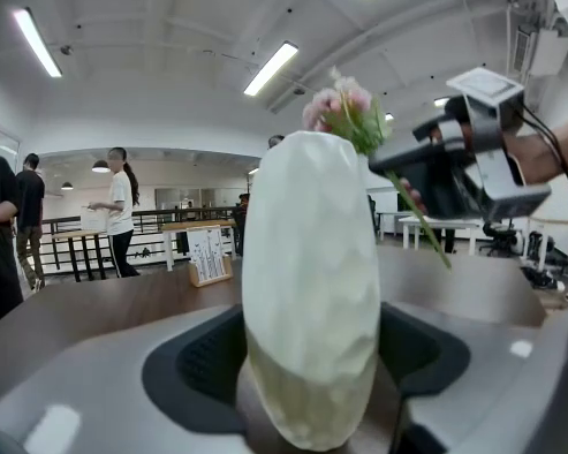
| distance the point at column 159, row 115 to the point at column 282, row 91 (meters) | 2.43 |
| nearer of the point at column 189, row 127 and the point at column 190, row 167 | point at column 189, row 127 |
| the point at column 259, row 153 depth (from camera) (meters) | 3.70 |
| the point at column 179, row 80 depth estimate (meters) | 2.50 |
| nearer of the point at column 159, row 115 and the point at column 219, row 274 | point at column 219, row 274 |
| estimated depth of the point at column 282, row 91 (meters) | 3.04 |
